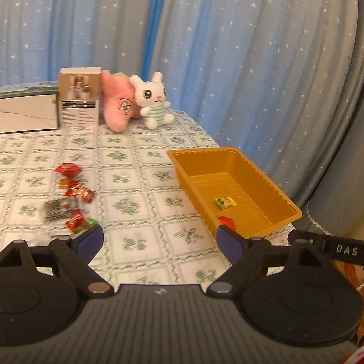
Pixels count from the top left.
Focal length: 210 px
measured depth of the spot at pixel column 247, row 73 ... 86.5 centimetres
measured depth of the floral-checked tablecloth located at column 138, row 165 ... 51.8 centimetres
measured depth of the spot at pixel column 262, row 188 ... 48.6 centimetres
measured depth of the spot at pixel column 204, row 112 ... 100.1 centimetres
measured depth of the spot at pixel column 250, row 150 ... 118.7 centimetres
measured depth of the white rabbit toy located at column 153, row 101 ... 64.1 centimetres
